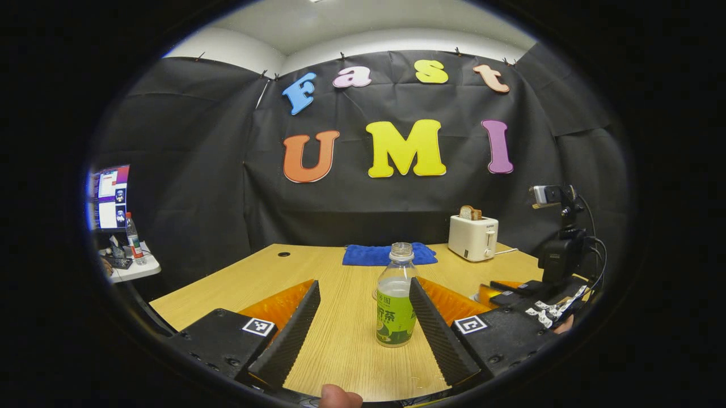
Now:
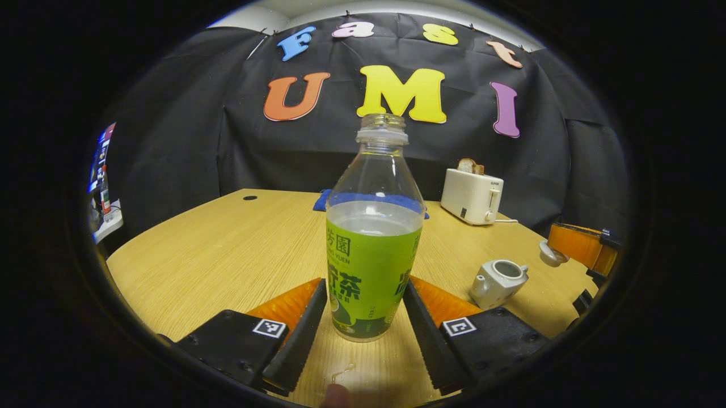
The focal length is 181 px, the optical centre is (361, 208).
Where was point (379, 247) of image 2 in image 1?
[404, 303]
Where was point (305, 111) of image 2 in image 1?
[322, 173]
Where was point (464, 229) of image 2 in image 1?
[468, 267]
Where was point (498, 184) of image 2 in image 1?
[493, 226]
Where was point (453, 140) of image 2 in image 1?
[453, 189]
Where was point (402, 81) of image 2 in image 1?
[404, 137]
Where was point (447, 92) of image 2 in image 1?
[444, 141]
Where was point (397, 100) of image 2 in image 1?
[401, 158]
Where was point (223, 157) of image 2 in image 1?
[249, 213]
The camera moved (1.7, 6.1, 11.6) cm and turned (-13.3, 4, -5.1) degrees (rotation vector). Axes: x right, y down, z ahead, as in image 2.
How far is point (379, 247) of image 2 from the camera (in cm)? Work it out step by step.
Match in image 1: (404, 303)
Lens distortion: too large to triangulate
Estimated depth: about 9.1 cm
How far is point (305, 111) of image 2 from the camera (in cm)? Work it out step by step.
Match in image 1: (322, 173)
Lens distortion: too large to triangulate
Estimated depth: about 57.9 cm
